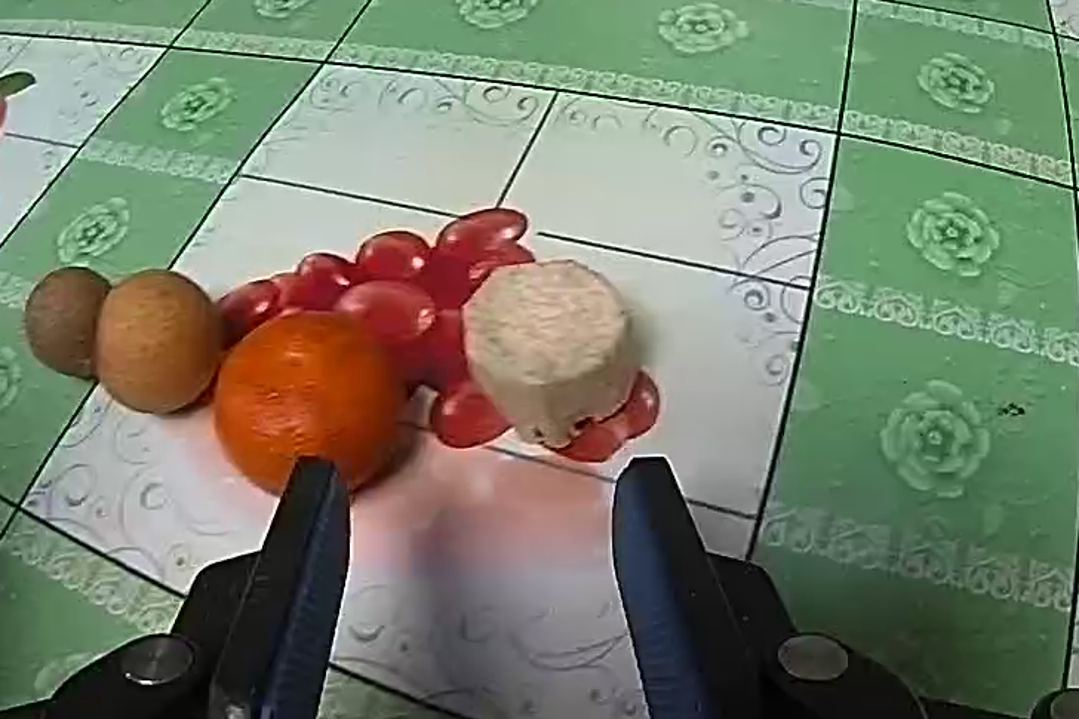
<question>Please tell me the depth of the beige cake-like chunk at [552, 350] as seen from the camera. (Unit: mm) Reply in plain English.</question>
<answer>From the lens, the beige cake-like chunk at [552, 350] is about 150mm away.</answer>
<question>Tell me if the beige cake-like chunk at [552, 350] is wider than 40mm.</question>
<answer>No</answer>
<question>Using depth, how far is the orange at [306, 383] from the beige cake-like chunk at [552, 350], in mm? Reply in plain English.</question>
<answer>Measured in 3D, the distance from the orange at [306, 383] to the beige cake-like chunk at [552, 350] is 41mm.</answer>
